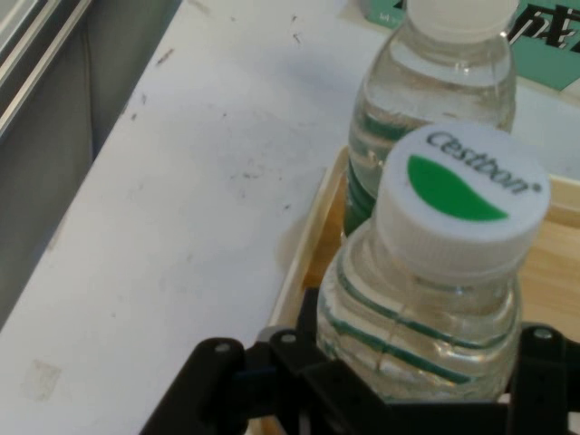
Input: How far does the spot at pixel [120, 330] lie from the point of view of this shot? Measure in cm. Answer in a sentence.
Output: Seen from the camera, the spot at pixel [120, 330] lies at a depth of 29.8 cm.
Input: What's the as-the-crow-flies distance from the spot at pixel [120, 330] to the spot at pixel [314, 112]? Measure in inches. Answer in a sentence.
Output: The segment joining the spot at pixel [120, 330] and the spot at pixel [314, 112] has a length of 7.1 in.
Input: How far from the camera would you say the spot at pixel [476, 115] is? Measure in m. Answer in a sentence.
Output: The estimated depth of the spot at pixel [476, 115] from the camera is 0.183 m.
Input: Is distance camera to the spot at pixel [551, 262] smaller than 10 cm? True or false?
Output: False.
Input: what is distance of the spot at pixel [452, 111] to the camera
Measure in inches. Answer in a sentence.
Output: Measured from the camera, the spot at pixel [452, 111] is 7.2 in away.
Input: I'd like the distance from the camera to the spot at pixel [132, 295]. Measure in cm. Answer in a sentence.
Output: From the lens, the spot at pixel [132, 295] is about 30.8 cm away.
